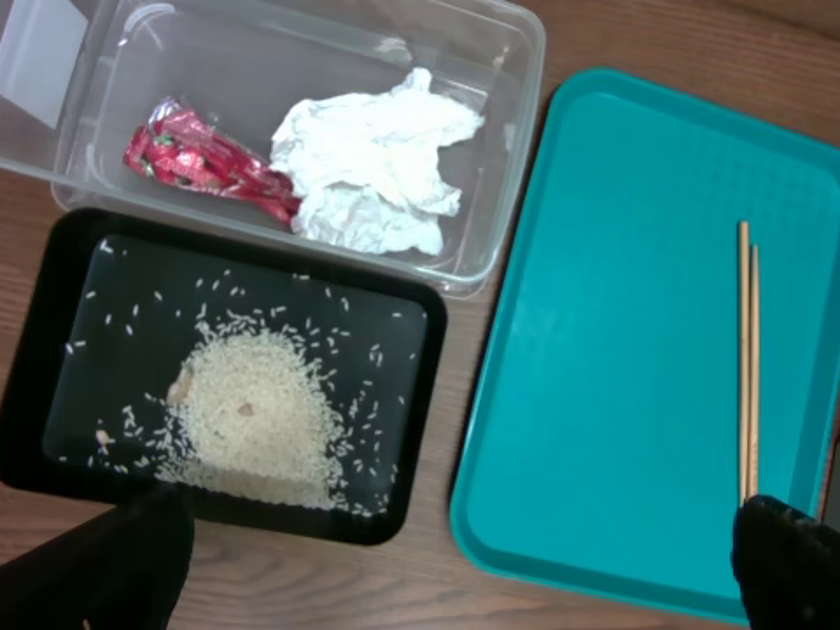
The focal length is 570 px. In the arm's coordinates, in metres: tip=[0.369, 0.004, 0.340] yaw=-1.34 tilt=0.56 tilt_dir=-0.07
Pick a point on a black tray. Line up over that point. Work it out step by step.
Black tray: pixel (44, 385)
Going straight down, the gripper lands at: (380, 395)
Gap right in the picture ~ -0.232 m
Gap up in the picture ~ 0.006 m
Picture right, in the arm's axes = (cos(yaw), sin(yaw)) = (cos(-1.34), sin(-1.34)) = (0.229, -0.973)
Picture up, in the arm's axes = (-sin(yaw), cos(yaw)) = (0.973, 0.229)
Move = gap right * picture right + gap up * picture up = -0.232 * (0.229, -0.973) + 0.006 * (0.973, 0.229) = (-0.047, 0.227) m
Goal = tip + move = (0.369, 0.004) + (-0.047, 0.227) = (0.322, 0.231) m
Distance to move = sqrt((-0.047)**2 + 0.227**2) = 0.232 m
Lined up before the move (within 0.02 m)? 0.232 >= 0.02, so no
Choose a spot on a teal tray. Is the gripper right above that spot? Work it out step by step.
Teal tray: pixel (641, 350)
Going straight down, the gripper lands at: (380, 395)
Gap right in the picture ~ 0.213 m
Gap up in the picture ~ 0.037 m
Picture right, in the arm's axes = (cos(yaw), sin(yaw)) = (cos(-1.34), sin(-1.34)) = (0.229, -0.973)
Picture up, in the arm's axes = (-sin(yaw), cos(yaw)) = (0.973, 0.229)
Move = gap right * picture right + gap up * picture up = 0.213 * (0.229, -0.973) + 0.037 * (0.973, 0.229) = (0.085, -0.199) m
Goal = tip + move = (0.369, 0.004) + (0.085, -0.199) = (0.454, -0.195) m
Distance to move = sqrt(0.085**2 + (-0.199)**2) = 0.216 m
Lined up (within 0.02 m)? 0.216 >= 0.02, so no
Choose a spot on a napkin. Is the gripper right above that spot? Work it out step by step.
Napkin: pixel (373, 167)
Going straight down, the gripper lands at: (380, 395)
Gap right in the picture ~ -0.011 m
Gap up in the picture ~ 0.165 m
Picture right, in the arm's axes = (cos(yaw), sin(yaw)) = (cos(-1.34), sin(-1.34)) = (0.229, -0.973)
Picture up, in the arm's axes = (-sin(yaw), cos(yaw)) = (0.973, 0.229)
Move = gap right * picture right + gap up * picture up = -0.011 * (0.229, -0.973) + 0.165 * (0.973, 0.229) = (0.158, 0.048) m
Goal = tip + move = (0.369, 0.004) + (0.158, 0.048) = (0.527, 0.052) m
Distance to move = sqrt(0.158**2 + 0.048**2) = 0.165 m
Lined up (within 0.02 m)? 0.165 >= 0.02, so no
